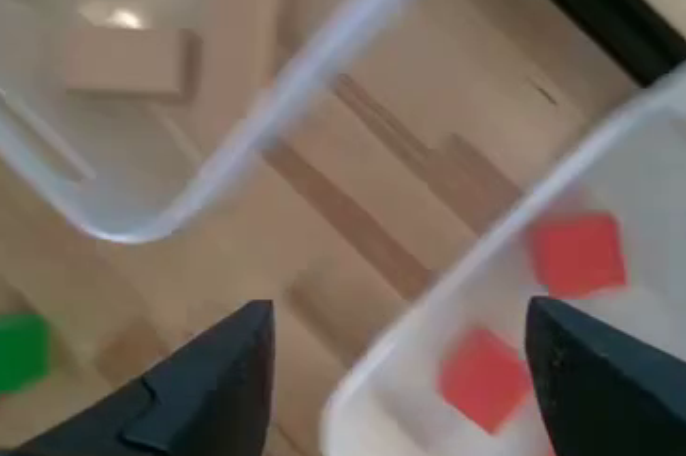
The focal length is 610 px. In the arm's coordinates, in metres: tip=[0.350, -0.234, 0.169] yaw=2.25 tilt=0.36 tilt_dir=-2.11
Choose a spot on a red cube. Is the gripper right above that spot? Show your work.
Red cube: pixel (485, 375)
Where the gripper would land: (418, 249)
Offset right in the image ≈ 0.029 m
Offset up in the image ≈ -0.050 m
Image right, in the arm's axes = (cos(yaw), sin(yaw)) = (cos(2.25), sin(2.25)) = (-0.628, 0.778)
Image up, in the arm's axes = (-sin(yaw), cos(yaw)) = (-0.778, -0.628)
Move = offset right * image right + offset up * image up = 0.029 * (-0.628, 0.778) + (-0.050) * (-0.778, -0.628) = (0.021, 0.054) m
Goal = tip + move = (0.350, -0.234) + (0.021, 0.054) = (0.371, -0.180) m
Distance to move = sqrt(0.021^2 + 0.054^2) = 0.058 m
Lined up (within 0.02 m)? 0.058 >= 0.02, so no
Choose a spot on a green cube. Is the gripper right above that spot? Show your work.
Green cube: pixel (0, 342)
Where the gripper would land: (418, 249)
Offset right in the image ≈ -0.186 m
Offset up in the image ≈ -0.043 m
Image right, in the arm's axes = (cos(yaw), sin(yaw)) = (cos(2.25), sin(2.25)) = (-0.628, 0.778)
Image up, in the arm's axes = (-sin(yaw), cos(yaw)) = (-0.778, -0.628)
Move = offset right * image right + offset up * image up = -0.186 * (-0.628, 0.778) + (-0.043) * (-0.778, -0.628) = (0.150, -0.118) m
Goal = tip + move = (0.350, -0.234) + (0.150, -0.118) = (0.500, -0.352) m
Distance to move = sqrt(0.150^2 + (-0.118)^2) = 0.191 m
Lined up (within 0.02 m)? 0.191 >= 0.02, so no
